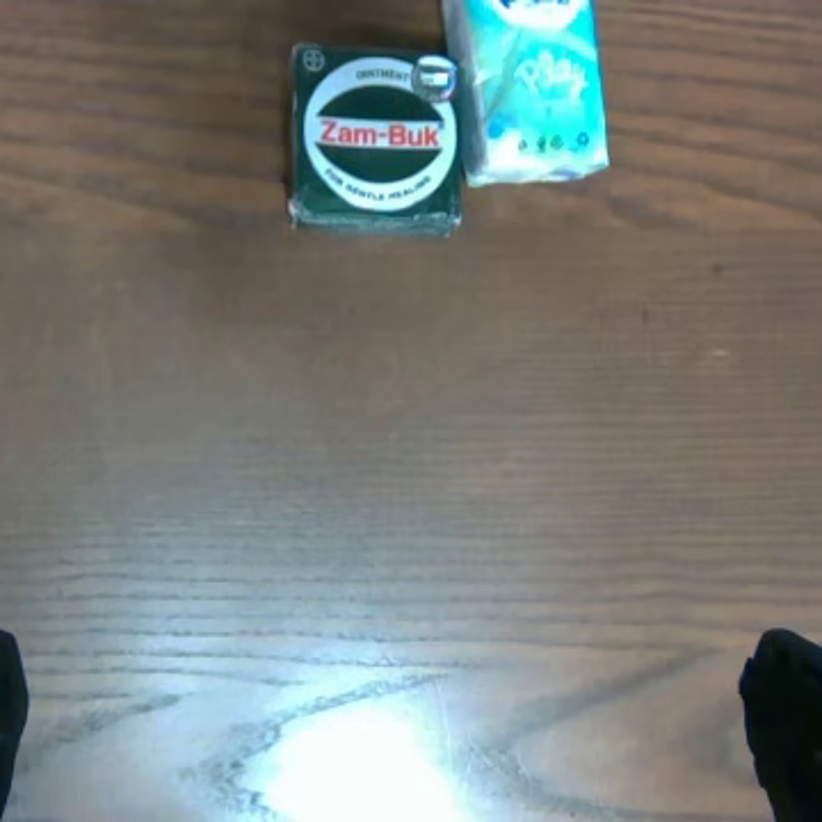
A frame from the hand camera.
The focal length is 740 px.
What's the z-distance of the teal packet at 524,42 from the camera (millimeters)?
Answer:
approx. 267 mm
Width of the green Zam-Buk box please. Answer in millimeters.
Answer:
approx. 60 mm
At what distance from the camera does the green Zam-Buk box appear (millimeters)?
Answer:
approx. 270 mm
